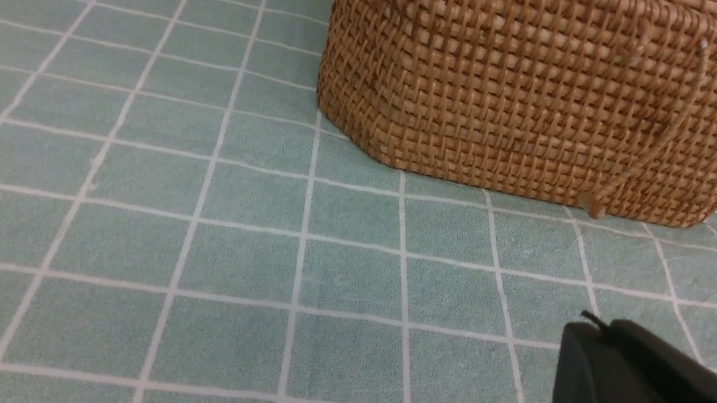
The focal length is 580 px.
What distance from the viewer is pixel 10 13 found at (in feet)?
1.159

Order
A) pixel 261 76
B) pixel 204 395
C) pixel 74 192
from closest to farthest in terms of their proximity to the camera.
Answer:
1. pixel 204 395
2. pixel 74 192
3. pixel 261 76

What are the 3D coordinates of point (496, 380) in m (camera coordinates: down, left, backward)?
(0.076, -0.058, -0.242)

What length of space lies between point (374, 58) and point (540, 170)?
104 mm

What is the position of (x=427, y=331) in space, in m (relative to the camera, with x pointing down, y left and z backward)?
(0.057, -0.030, -0.252)

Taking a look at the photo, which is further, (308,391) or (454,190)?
(454,190)

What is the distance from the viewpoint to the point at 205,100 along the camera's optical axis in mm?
335

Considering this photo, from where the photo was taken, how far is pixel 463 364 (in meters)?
0.244

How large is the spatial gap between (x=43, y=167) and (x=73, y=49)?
4.03 inches

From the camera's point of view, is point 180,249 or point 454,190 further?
point 454,190

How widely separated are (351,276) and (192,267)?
7.0cm

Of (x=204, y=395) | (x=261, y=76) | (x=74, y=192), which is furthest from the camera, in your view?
(x=261, y=76)

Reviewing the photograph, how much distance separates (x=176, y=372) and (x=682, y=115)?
0.242m

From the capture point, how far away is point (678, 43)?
246 millimetres

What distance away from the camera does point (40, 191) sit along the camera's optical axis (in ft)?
0.853

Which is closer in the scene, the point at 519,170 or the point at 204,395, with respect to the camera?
the point at 204,395

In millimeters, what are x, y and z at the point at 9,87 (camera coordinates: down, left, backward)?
(-58, 179, -306)

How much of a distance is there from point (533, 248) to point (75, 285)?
0.723 feet

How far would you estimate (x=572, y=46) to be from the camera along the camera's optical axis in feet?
0.825

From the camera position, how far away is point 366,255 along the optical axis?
0.908 feet

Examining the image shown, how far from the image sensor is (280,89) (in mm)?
359

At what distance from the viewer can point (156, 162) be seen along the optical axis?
29.0 centimetres

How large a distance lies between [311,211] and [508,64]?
11.7 cm
